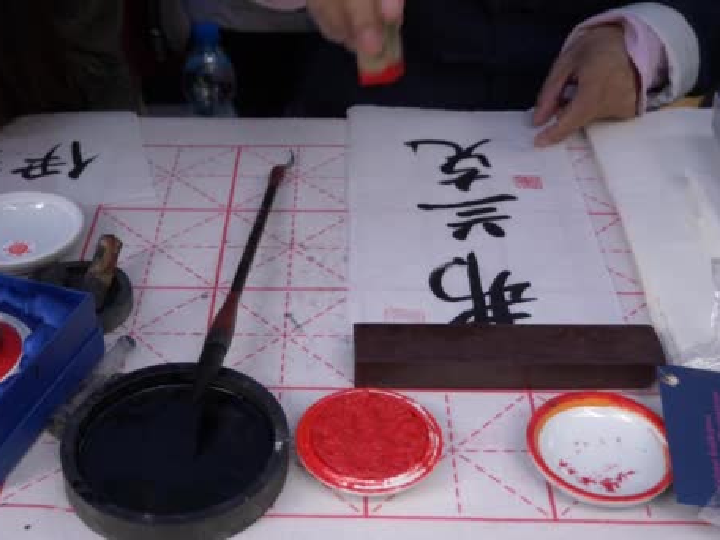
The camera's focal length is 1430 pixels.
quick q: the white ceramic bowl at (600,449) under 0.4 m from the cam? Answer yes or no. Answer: No
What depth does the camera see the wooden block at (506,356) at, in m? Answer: Approximately 0.870 m.
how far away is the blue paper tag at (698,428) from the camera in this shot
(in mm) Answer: Close to 816 mm.
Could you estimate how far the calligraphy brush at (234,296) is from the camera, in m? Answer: Estimated at 0.920 m.
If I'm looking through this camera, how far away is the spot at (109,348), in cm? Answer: Estimated at 91.8 cm.
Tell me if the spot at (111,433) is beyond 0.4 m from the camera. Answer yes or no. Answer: Yes
